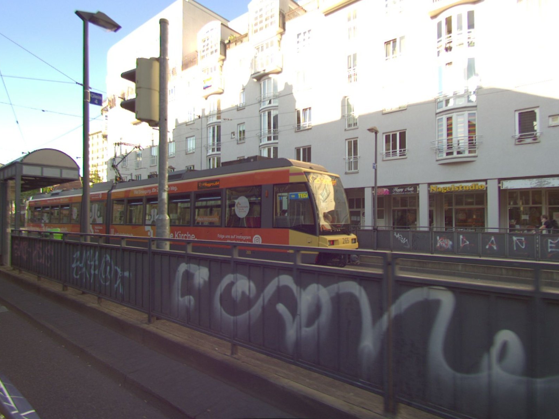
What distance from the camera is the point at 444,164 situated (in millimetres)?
18625

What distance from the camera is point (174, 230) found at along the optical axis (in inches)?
521

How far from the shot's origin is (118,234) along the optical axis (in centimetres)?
1639

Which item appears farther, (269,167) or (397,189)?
(397,189)

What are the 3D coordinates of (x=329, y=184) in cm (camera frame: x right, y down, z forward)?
(155, -75, 1078)

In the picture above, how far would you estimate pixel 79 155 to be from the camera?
548cm

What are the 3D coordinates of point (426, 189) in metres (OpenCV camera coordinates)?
(8.08, -1.07, 19.26)

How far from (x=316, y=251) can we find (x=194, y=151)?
25.9 meters

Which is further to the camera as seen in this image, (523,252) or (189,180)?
(189,180)

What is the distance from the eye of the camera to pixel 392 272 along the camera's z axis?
1025cm

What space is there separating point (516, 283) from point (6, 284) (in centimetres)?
1159

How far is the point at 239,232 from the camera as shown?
1084 centimetres

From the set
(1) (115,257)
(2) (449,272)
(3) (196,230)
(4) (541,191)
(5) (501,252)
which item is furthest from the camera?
(4) (541,191)

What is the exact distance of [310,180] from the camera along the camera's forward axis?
995 cm

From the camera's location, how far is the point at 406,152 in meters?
19.9

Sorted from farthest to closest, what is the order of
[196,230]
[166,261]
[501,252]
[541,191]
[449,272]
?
[541,191] → [166,261] → [196,230] → [501,252] → [449,272]

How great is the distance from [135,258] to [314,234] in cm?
848

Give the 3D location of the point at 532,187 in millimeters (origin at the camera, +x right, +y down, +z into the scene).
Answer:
(11765, -1005, 16334)

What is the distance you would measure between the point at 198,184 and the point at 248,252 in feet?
11.3

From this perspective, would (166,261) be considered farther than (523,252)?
Yes

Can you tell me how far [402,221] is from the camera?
24.0 metres

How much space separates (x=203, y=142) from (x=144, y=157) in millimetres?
10315

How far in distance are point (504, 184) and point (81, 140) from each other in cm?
2083
